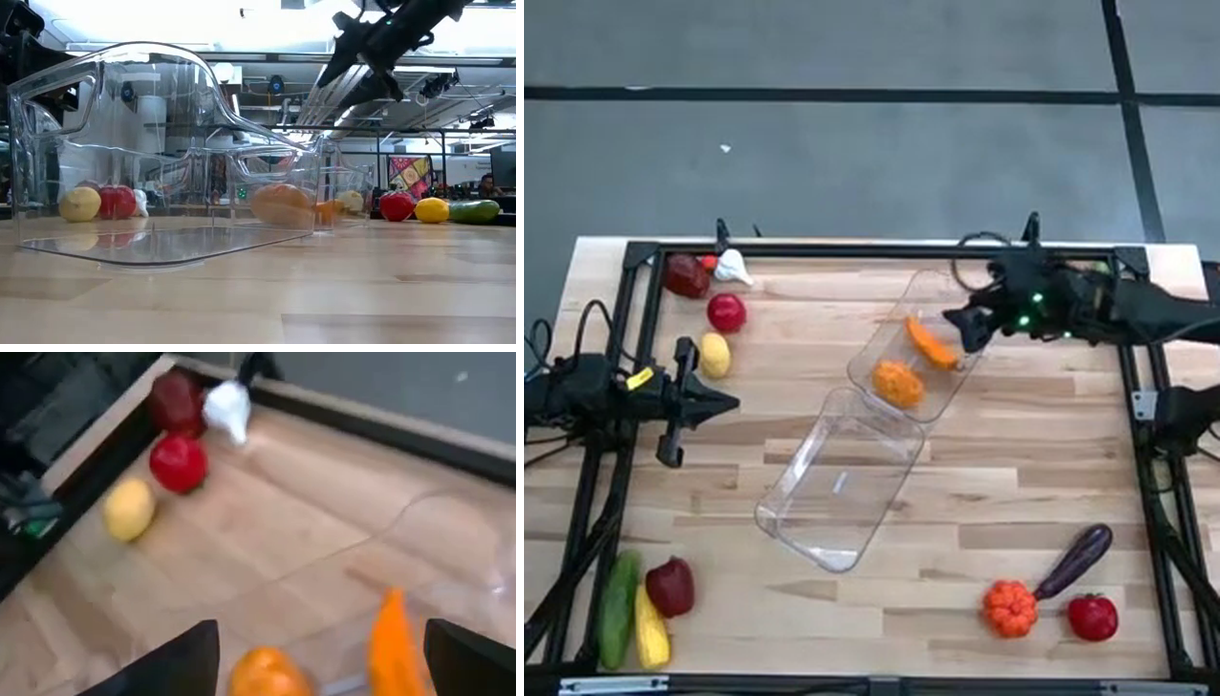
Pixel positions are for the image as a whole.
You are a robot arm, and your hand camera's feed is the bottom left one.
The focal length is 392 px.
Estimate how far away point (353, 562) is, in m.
0.37
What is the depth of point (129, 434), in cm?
60.0
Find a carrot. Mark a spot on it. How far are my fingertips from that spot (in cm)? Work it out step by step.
Where the fingertips would meet: pixel (329, 637), depth ≈ 10.9 cm
Carrot: pixel (396, 677), depth ≈ 26.8 cm
Forward = object depth - fingertip depth = 26.8 - 10.9 = 15.9 cm
Right of the fingertips ≈ 6.1 cm
Down from the fingertips ≈ 5.5 cm
Total distance = √(forward² + right² + down²) = √(15.9² + 6.1² + 5.5²) = 17.9 cm
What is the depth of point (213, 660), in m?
0.10
